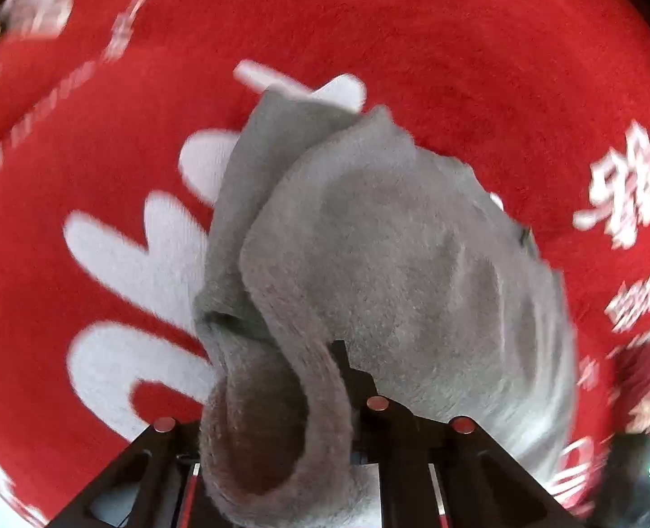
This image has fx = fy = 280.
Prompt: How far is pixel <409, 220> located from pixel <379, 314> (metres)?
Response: ~0.065 metres

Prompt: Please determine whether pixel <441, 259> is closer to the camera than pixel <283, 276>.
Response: No.

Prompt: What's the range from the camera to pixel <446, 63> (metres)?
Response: The camera is 0.170 metres from pixel <446, 63>.

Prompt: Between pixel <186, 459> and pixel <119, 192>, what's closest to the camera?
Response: Pixel <186, 459> is closest.

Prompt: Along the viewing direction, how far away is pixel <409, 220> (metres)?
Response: I'd say 0.164 metres.

